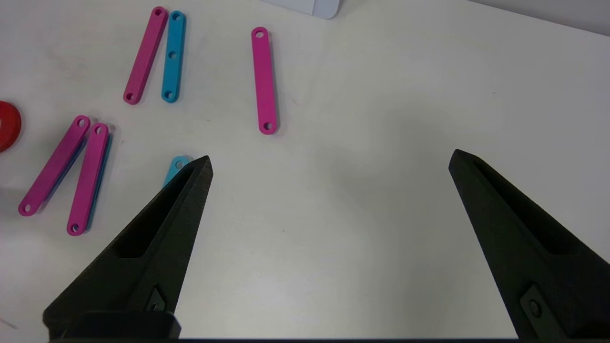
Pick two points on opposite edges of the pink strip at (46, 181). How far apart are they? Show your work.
Real size ≈ 12.9 cm
Edges: (24, 216), (87, 117)
Size in the image = sqrt((87 - 24)^2 + (216 - 117)^2) = 117 px
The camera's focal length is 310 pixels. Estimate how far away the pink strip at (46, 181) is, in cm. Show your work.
Depth = focal length * real size / size in the image = 310 * 12.9 / 117 = 34.2 cm
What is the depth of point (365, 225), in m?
0.327
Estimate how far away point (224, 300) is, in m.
0.323
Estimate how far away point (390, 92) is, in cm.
35.3
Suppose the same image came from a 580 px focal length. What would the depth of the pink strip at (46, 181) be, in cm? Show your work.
Depth = focal length * real size / size in the image = 580 * 12.9 / 117 = 63.9 cm
